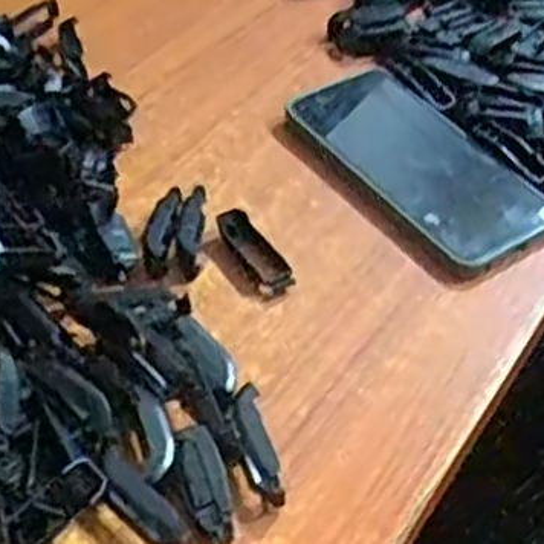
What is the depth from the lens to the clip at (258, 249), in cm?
47.7
